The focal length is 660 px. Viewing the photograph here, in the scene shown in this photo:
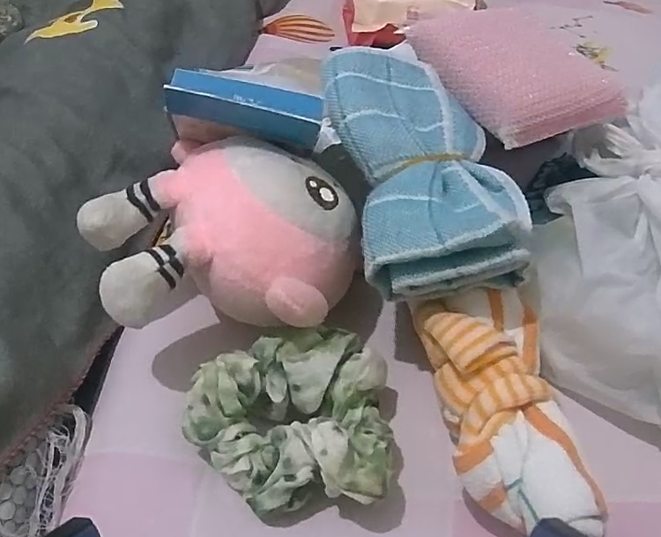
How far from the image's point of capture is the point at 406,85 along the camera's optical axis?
32.3cm

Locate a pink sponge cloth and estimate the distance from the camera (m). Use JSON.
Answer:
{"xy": [520, 69], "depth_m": 0.325}

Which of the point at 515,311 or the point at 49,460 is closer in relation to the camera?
the point at 49,460

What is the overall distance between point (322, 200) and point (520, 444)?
12.8 centimetres

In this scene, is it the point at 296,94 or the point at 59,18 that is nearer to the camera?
the point at 296,94

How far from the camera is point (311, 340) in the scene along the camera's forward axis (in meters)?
0.26

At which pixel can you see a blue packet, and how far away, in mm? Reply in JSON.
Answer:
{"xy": [246, 100], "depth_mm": 283}

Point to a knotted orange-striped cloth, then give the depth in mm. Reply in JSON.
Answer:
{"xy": [511, 422], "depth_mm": 232}

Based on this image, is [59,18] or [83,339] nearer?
[83,339]

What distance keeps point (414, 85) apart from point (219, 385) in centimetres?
18.0

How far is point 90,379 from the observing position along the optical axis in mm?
292

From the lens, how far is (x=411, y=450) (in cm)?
26.4

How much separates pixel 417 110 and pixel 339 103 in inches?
1.50

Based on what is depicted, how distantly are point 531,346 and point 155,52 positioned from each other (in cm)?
33.4

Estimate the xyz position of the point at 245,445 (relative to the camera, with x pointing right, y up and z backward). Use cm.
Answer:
(-3.2, -6.6, -23.9)

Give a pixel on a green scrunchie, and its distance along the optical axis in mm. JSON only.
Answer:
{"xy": [289, 421], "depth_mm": 257}

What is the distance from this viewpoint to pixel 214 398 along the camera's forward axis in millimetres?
246

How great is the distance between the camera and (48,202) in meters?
0.32

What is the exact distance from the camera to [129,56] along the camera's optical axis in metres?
0.43

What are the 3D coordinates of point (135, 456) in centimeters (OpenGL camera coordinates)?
(-8.2, -7.7, -25.8)

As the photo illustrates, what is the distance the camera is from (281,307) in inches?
10.07

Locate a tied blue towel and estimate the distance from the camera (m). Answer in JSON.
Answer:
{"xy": [432, 193], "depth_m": 0.274}
